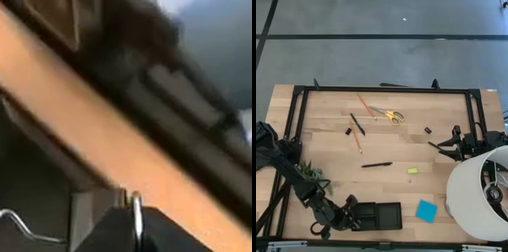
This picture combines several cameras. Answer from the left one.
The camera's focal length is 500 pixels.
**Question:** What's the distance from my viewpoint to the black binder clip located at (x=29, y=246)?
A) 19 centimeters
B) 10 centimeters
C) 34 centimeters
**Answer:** A) 19 centimeters

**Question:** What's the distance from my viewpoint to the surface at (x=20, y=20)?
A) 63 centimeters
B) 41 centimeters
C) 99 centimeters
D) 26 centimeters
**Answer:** D) 26 centimeters

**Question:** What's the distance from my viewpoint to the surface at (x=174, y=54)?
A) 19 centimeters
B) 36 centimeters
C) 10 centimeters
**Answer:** A) 19 centimeters

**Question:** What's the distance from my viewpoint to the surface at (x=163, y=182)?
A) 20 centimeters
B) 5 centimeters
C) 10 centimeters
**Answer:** A) 20 centimeters

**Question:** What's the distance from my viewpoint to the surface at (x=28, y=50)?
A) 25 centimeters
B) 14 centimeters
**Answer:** A) 25 centimeters

